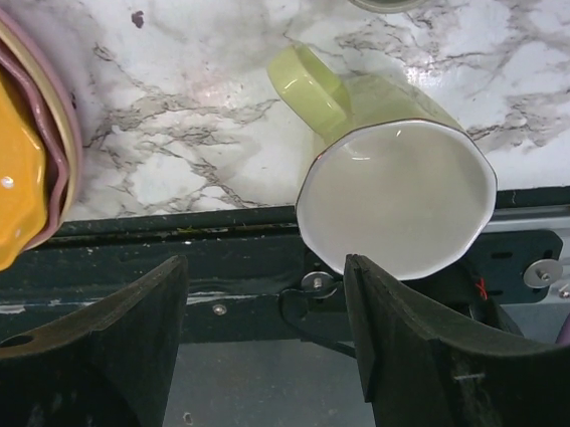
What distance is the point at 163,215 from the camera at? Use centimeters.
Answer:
31.7
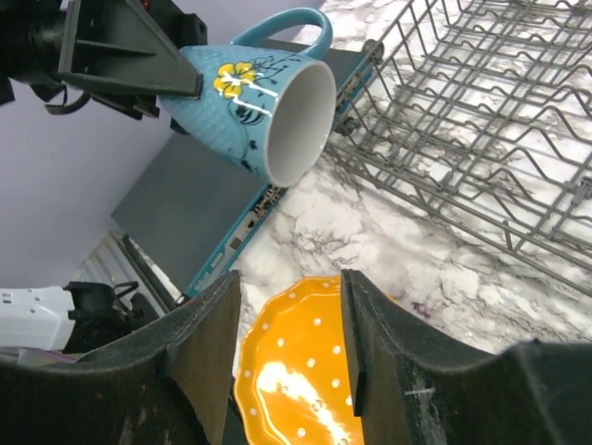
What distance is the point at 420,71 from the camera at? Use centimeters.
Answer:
57.4
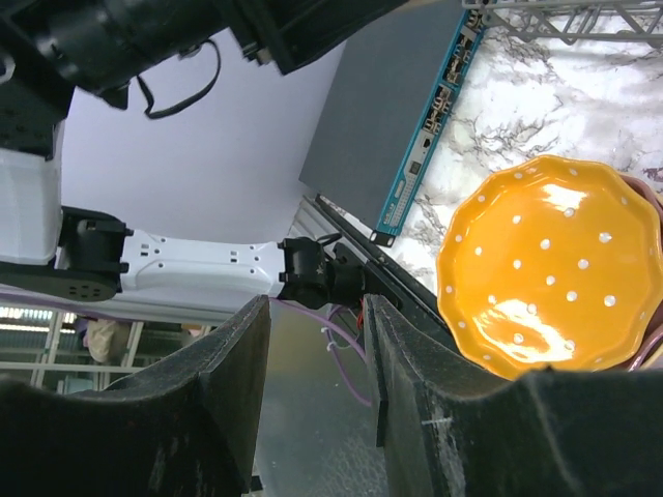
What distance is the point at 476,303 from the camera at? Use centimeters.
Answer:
39.4
